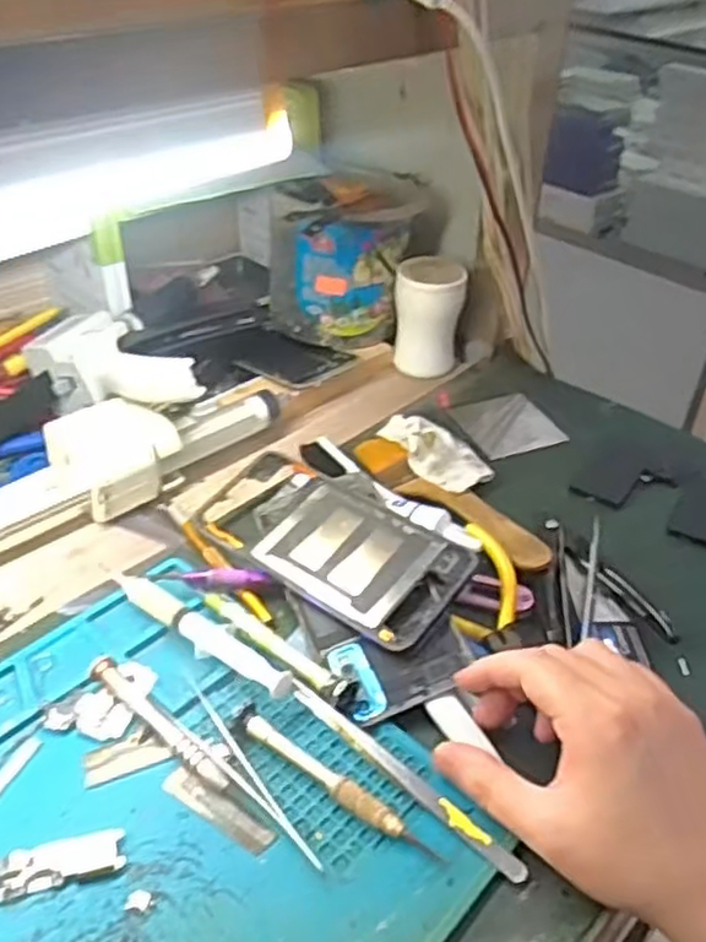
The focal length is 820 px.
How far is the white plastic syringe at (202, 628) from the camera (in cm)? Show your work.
Opposite edges: (113, 575), (292, 690)
Actual size parallel to the image plane: about 11.2 cm
Size in pixels = sqrt((292 - 113)^2 + (690 - 575)^2) = 213 px
Depth = focal length * actual size / size in pixels = 820 * 11.2 / 213 = 43.1 cm
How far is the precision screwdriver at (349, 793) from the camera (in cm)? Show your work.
Opposite edges: (237, 714), (440, 860)
Actual size parallel to the image plane: about 11.2 cm
Size in pixels = sqrt((440 - 237)^2 + (860 - 714)^2) = 250 px
Depth = focal length * actual size / size in pixels = 820 * 11.2 / 250 = 36.7 cm
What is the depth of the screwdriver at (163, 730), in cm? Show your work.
Opposite edges: (94, 661), (228, 785)
Actual size parallel to the image plane: about 8.6 cm
Size in pixels = sqrt((228 - 94)^2 + (785 - 661)^2) = 183 px
Depth = focal length * actual size / size in pixels = 820 * 8.6 / 183 = 38.5 cm
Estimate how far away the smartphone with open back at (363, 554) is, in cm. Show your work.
Opposite edges: (285, 511), (445, 611)
Actual size parallel to the image plane: about 10.6 cm
Size in pixels = sqrt((445 - 285)^2 + (611 - 511)^2) = 189 px
Depth = focal length * actual size / size in pixels = 820 * 10.6 / 189 = 46.0 cm
